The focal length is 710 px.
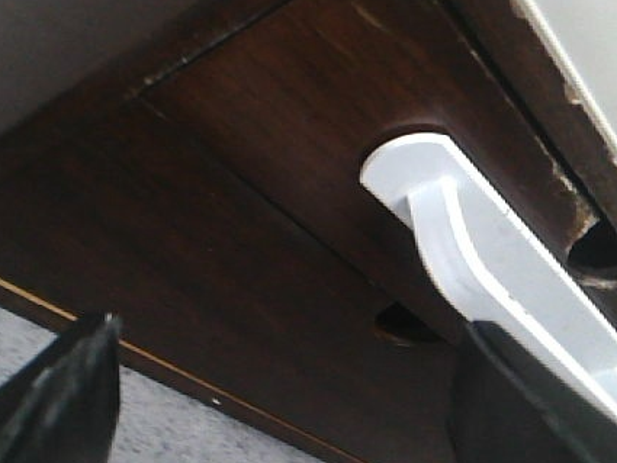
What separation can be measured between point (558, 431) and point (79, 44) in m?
0.164

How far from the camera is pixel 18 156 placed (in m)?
0.202

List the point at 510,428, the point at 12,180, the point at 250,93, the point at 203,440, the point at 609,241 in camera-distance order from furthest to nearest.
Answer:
the point at 203,440, the point at 609,241, the point at 12,180, the point at 250,93, the point at 510,428

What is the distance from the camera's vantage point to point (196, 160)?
20.6cm

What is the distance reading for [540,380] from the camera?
0.089 m

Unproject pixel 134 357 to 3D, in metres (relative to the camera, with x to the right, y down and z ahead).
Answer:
(-0.072, 0.052, 0.301)

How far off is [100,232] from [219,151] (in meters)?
0.056

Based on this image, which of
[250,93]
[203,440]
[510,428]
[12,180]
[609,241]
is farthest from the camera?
[203,440]

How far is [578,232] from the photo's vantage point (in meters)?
0.243

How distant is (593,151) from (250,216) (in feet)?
0.345

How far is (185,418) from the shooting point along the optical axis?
1.062 ft

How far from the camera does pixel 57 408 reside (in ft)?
0.287

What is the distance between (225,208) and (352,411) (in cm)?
16.4

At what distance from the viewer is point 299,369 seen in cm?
31.4

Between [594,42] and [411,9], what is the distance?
0.182 ft

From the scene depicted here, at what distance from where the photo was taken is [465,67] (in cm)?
18.2

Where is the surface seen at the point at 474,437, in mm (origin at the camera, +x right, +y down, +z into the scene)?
(22, 28, 100)

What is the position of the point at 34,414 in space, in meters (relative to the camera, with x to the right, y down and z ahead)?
(-0.030, 0.020, 0.081)

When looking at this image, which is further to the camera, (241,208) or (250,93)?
(241,208)

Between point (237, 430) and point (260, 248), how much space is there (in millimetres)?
141

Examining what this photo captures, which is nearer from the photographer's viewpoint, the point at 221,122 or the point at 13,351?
the point at 221,122

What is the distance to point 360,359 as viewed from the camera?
308 mm
